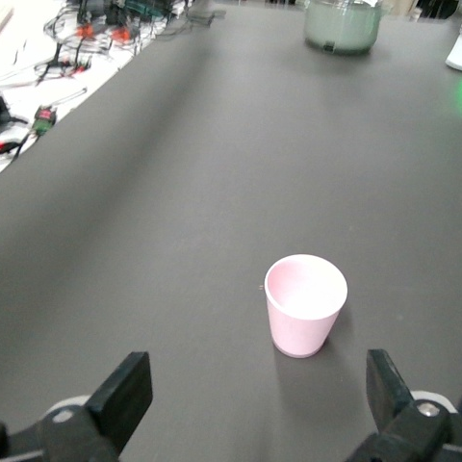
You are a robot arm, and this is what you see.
Please work out how wide the pink cup at (x=305, y=288) is.
Somewhere near 7.0 centimeters.
What distance is the pink cup at (x=305, y=288) from the camera at?
The camera is 37.7 centimeters from the pink cup at (x=305, y=288).
